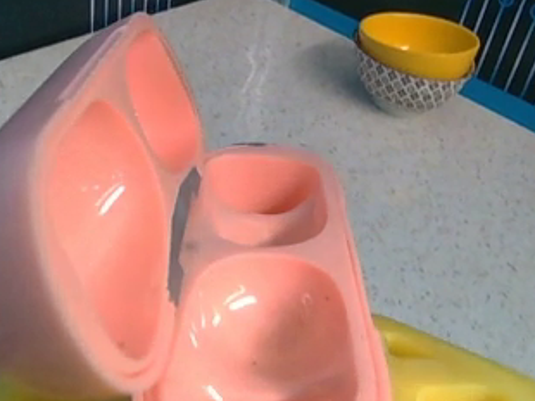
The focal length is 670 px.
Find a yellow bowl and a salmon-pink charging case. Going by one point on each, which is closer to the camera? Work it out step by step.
Yellow bowl: at (435, 57), depth ≈ 58.3 cm
Salmon-pink charging case: at (114, 260), depth ≈ 6.2 cm
Depths: 6.2 < 58.3
Closer to the camera: salmon-pink charging case
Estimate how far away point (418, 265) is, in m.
0.482
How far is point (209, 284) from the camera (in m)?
0.070
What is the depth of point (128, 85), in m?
0.083
